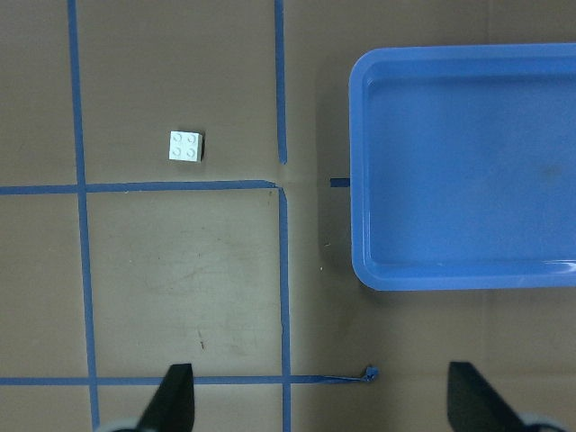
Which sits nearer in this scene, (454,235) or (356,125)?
(356,125)

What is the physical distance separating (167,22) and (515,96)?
1.342ft

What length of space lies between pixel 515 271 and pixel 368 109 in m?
0.250

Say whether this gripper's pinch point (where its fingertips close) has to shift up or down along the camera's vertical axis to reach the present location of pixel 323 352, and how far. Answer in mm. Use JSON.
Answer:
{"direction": "down", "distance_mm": 107}

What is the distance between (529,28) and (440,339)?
376 millimetres

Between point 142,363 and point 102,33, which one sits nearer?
point 102,33

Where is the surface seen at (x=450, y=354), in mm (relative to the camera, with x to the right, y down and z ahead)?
(194, 166, 506)

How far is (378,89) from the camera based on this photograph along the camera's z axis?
1.575 ft

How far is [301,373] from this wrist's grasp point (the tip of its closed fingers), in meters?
0.378

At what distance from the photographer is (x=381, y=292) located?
0.502m

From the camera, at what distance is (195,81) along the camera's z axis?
488mm

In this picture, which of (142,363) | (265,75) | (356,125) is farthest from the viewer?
(142,363)

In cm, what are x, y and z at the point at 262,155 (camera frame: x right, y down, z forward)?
(-3.3, -7.4, 49.4)

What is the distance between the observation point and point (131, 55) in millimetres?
488

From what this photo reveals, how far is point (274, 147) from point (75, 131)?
9.42 inches

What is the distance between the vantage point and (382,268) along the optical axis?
1.612 feet

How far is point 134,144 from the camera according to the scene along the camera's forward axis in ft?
1.630

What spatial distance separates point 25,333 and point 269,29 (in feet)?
1.563

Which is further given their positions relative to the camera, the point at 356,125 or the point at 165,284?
the point at 165,284

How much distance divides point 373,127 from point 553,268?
26.3 cm

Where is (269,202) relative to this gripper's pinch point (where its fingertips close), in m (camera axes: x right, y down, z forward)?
(-0.037, -0.076, 0.338)

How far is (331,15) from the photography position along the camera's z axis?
47.8cm

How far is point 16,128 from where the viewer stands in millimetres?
499

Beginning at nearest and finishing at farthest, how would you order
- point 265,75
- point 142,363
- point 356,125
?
point 356,125 → point 265,75 → point 142,363

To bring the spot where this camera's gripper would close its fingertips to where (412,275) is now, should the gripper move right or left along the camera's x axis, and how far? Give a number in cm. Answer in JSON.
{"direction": "right", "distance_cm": 12.7}

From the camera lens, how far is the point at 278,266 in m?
0.504

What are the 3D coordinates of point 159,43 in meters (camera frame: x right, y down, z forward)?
(-0.152, -0.203, 0.486)
